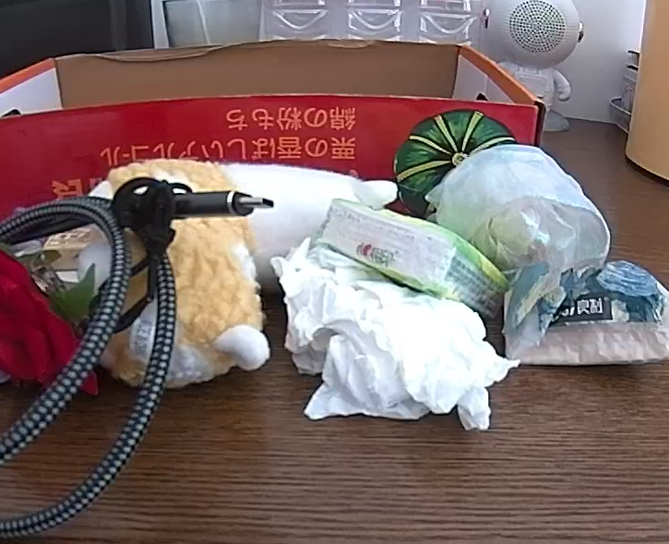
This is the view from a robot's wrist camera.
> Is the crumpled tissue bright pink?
No, the crumpled tissue is white.
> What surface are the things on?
They are on a dark brown wood-grain tabletop.
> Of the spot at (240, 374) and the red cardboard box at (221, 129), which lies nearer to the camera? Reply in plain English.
I'd say the spot at (240, 374).
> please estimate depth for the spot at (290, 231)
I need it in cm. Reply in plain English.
It's about 25.7 cm away.
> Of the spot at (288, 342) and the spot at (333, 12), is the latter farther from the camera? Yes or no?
yes
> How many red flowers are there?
There is one red flower, at the left edge.
